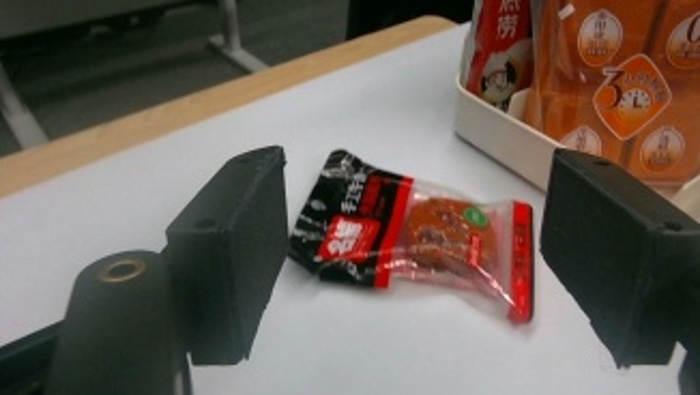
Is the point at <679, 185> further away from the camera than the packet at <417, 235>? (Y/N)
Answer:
Y
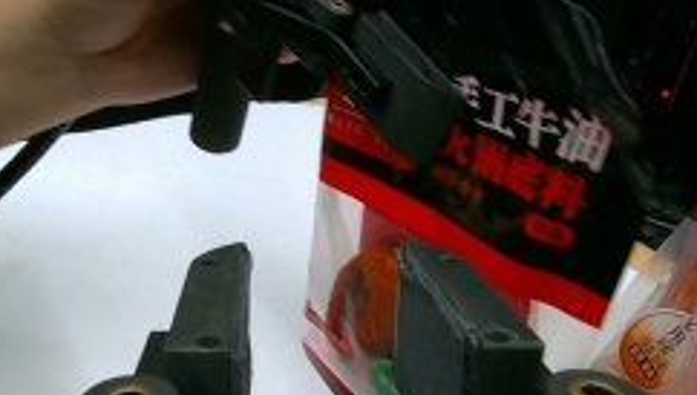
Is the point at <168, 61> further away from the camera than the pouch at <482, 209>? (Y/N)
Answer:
Y
